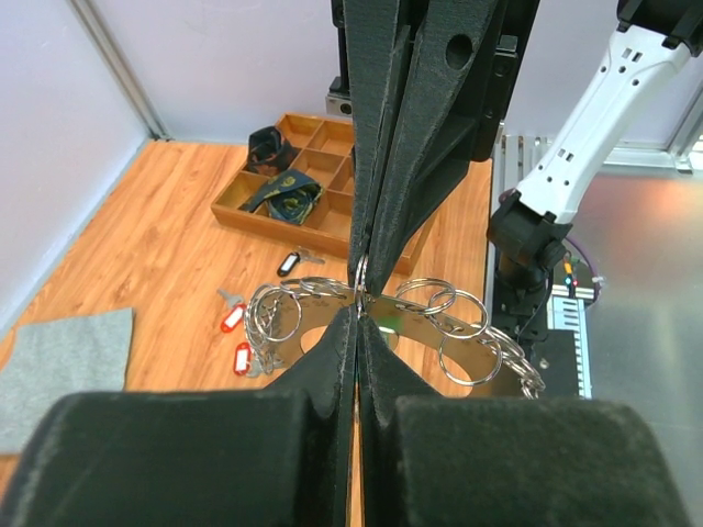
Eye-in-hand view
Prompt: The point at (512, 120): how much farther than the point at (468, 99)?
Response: 23.8 inches more distance.

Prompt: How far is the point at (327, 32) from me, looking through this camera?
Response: Close to 27.6 inches.

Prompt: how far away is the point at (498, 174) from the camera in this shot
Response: Close to 29.0 inches.

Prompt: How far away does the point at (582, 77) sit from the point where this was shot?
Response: Close to 26.7 inches.

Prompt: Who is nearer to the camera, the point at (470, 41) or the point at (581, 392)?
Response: The point at (470, 41).

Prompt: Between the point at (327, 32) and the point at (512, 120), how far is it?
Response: Estimated: 13.9 inches.

